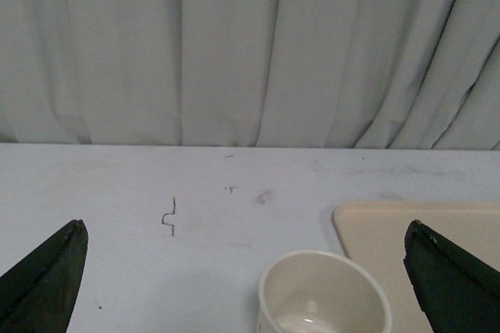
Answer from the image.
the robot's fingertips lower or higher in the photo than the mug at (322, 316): higher
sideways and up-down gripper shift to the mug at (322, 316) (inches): 4.1 to the right, 10.1 down
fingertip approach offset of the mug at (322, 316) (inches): 6.2
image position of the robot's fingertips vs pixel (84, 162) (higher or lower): lower
